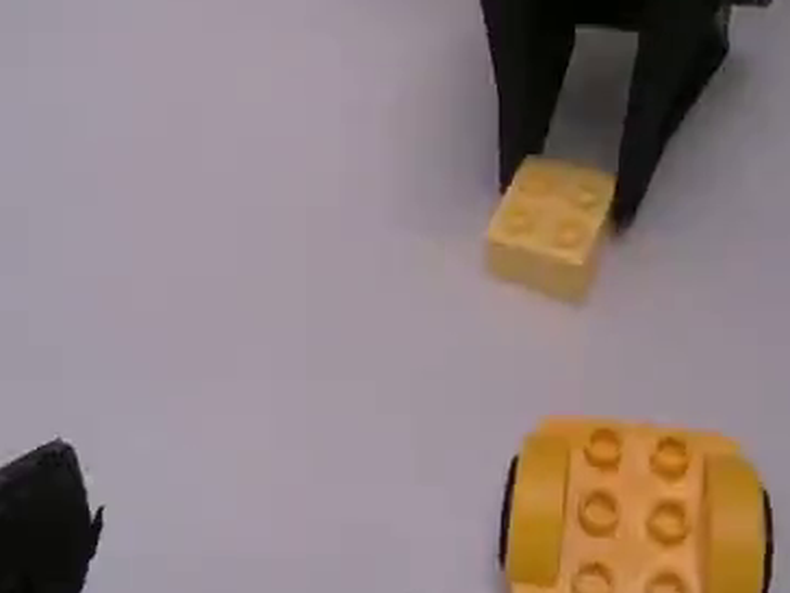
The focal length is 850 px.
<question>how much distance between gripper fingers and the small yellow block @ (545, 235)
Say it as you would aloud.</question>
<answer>six inches</answer>
